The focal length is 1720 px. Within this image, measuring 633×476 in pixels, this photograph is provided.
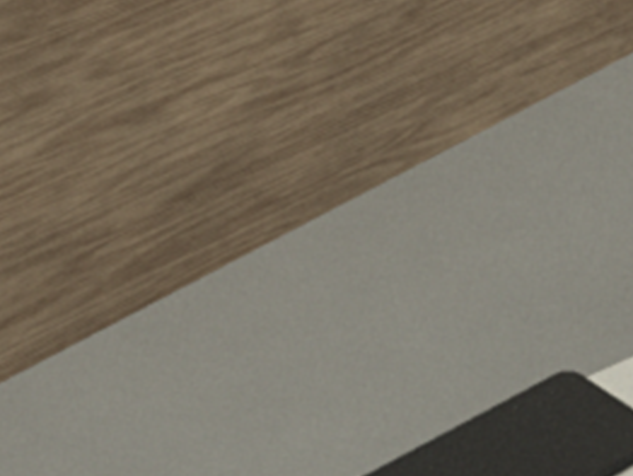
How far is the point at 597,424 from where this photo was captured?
2.837ft

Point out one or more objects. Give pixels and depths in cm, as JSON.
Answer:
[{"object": "phone", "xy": [498, 474], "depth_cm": 83.6}]

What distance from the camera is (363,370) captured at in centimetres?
93.1

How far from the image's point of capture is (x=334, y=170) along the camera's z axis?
4.271 ft

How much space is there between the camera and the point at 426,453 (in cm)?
85.4

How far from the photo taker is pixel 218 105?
119.6 centimetres

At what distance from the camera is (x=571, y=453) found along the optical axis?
2.778 feet
